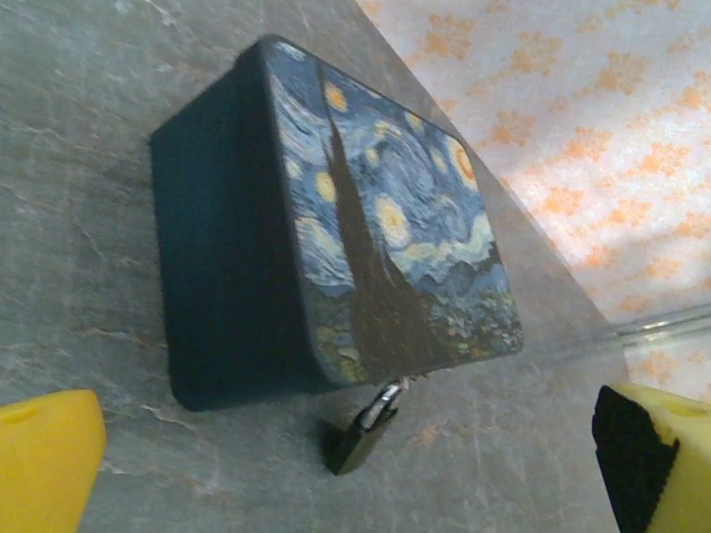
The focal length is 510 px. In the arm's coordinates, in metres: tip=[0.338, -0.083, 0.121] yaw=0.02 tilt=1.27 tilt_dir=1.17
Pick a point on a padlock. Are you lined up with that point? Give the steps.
Padlock: at (362, 428)
Going straight down, the gripper lands at: (61, 472)
Offset right in the picture: about 0.110 m
Offset up in the picture: about 0.028 m
Picture right, in the arm's axes = (cos(yaw), sin(yaw)) = (cos(0.02), sin(0.02)) = (1.000, 0.020)
Picture up, in the arm's axes = (-sin(yaw), cos(yaw)) = (-0.020, 1.000)
Move = offset right * picture right + offset up * picture up = 0.110 * (1.000, 0.020) + 0.028 * (-0.020, 1.000) = (0.109, 0.030) m
Target = tip + move = (0.338, -0.083) + (0.109, 0.030) = (0.447, -0.053) m
Distance to move = sqrt(0.109^2 + 0.030^2) = 0.113 m
Lined up (within 0.02 m)? 0.113 >= 0.02, so no
